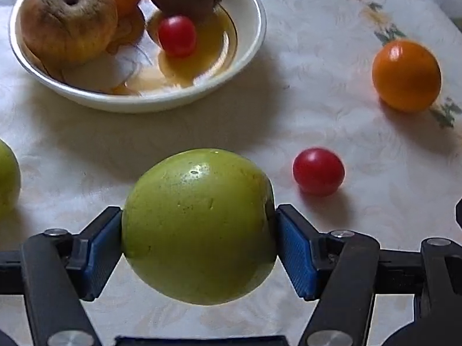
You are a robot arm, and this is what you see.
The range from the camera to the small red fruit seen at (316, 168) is 255 mm.
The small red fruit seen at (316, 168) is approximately 32 mm in width.
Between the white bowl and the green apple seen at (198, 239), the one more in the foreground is the green apple.
